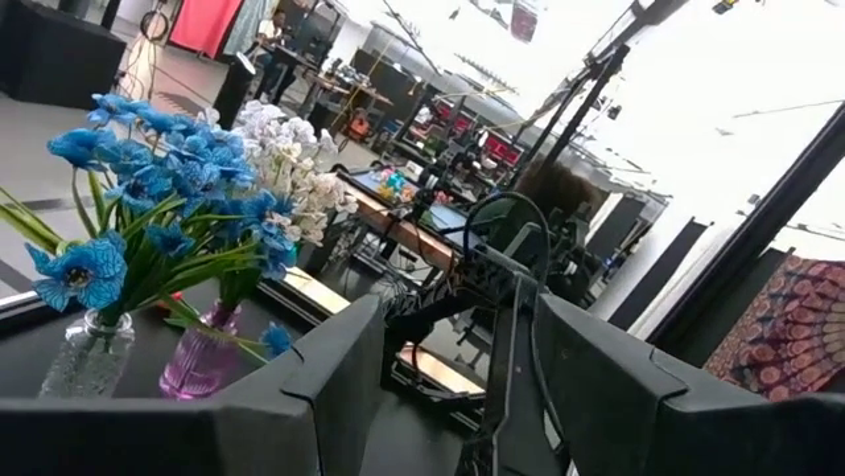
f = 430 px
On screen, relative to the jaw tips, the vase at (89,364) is lower.
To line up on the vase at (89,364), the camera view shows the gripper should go down.
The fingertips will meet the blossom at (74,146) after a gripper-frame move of 22.8 centimetres left, 2.1 centimetres up and 16.9 centimetres forward.
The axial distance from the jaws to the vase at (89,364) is 20.9 centimetres.
